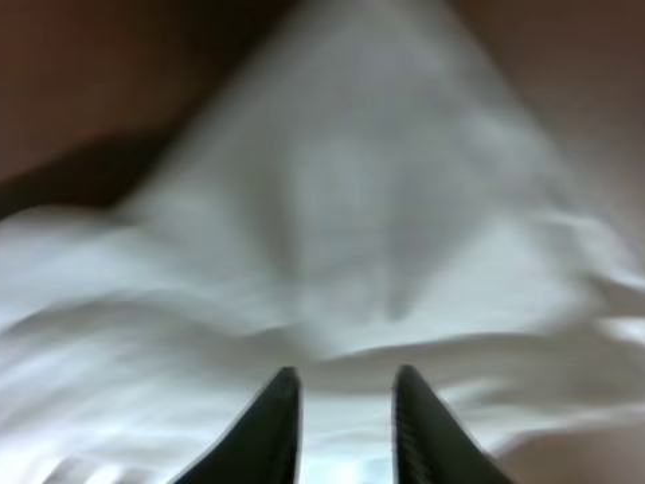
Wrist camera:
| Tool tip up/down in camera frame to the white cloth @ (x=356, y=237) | Up |
